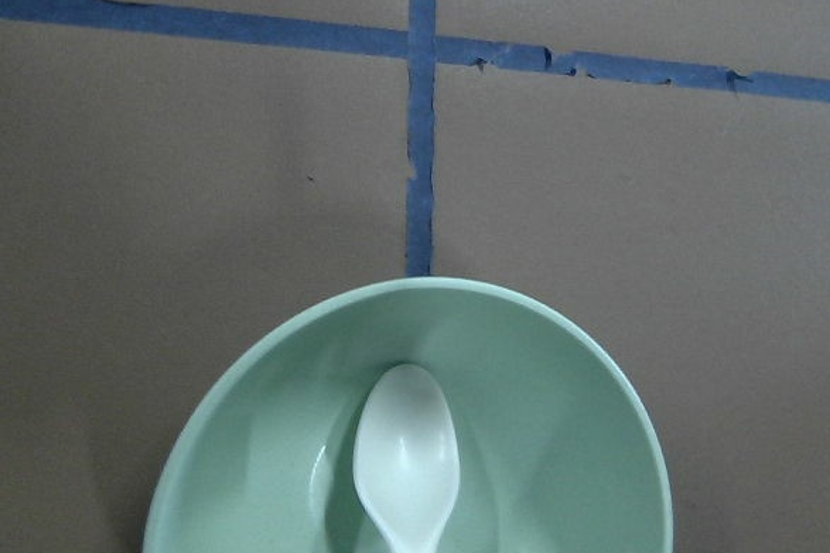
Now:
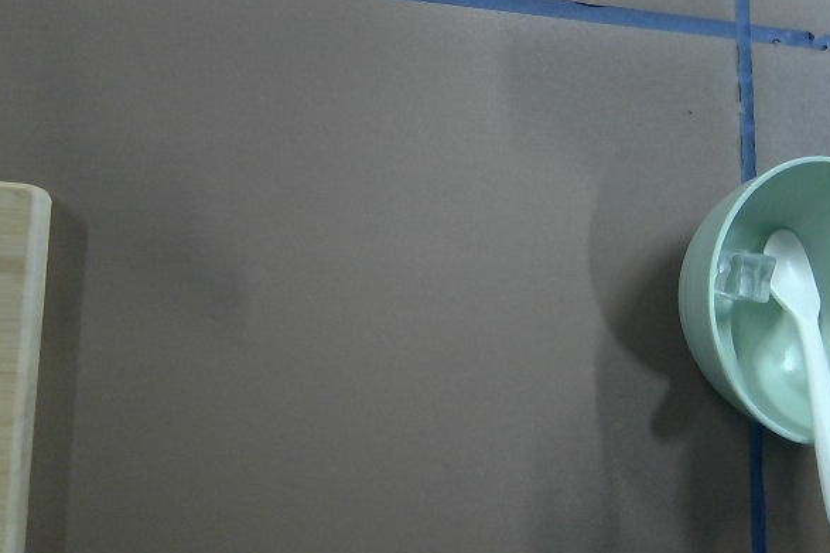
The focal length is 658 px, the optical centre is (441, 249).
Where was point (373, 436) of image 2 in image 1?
out of view
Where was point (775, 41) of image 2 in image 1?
[480, 62]
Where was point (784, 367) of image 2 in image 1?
out of view
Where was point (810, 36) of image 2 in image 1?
[548, 53]
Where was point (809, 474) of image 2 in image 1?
out of view
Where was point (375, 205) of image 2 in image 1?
out of view
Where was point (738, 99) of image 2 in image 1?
[406, 155]
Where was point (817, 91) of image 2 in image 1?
[556, 140]
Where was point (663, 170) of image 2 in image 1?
[251, 274]
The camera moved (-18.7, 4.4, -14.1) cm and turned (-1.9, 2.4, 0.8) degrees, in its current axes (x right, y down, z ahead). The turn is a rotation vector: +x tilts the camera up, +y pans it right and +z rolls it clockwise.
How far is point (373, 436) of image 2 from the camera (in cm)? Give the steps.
Match in image 1: out of view, so can't triangulate
Depth ≈ 29.8 cm
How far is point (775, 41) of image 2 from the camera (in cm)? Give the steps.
Match in image 1: (480, 62)
Lens distortion: small
Without the rotation = (480, 62) rotated by (1.9, -2.4, -0.8) degrees = (450, 38)
Parallax in x = 450 - 775 = -325 px
Pixels from centre = 450 - 441 = 9 px
Depth = (focal length × move right - pixels from centre × move ahead) / parallax = (658 × (-18.7) - 9 × (-14.1)) / (-325) = (-12304.6 - (-126.9)) / (-325) = -12177.7 / (-325) = 37.5 cm
